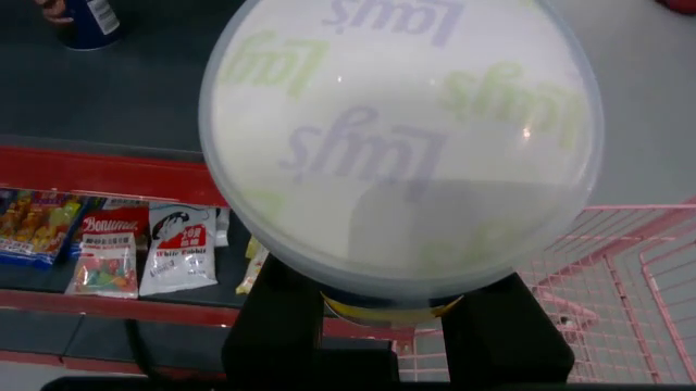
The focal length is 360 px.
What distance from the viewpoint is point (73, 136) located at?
0.31 m

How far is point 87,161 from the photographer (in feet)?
0.99

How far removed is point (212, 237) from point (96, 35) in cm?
39.2

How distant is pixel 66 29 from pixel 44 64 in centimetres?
4.5

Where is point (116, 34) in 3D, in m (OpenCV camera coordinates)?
(-0.260, -0.186, 0.400)

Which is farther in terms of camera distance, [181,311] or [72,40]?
[181,311]

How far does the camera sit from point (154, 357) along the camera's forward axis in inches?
38.43

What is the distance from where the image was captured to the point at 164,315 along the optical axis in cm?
67.1

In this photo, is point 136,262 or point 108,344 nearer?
point 136,262

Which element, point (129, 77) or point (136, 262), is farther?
point (136, 262)

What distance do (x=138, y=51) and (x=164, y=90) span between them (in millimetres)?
84

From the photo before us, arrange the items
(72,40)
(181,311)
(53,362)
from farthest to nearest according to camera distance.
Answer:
(53,362)
(181,311)
(72,40)

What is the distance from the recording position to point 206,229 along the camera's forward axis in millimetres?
683

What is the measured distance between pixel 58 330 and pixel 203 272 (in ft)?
2.23

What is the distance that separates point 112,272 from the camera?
0.66 m

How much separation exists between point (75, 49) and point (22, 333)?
100.6cm

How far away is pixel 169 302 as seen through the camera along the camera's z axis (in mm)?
656

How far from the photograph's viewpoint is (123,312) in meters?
0.67

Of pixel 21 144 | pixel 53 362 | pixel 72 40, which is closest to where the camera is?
pixel 21 144

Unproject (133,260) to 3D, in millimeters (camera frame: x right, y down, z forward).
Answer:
(-400, 116, 666)

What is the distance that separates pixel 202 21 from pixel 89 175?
243 millimetres

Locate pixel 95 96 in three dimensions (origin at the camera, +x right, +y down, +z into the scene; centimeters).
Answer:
(-24.5, -10.0, 34.6)

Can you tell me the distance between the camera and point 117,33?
401 mm
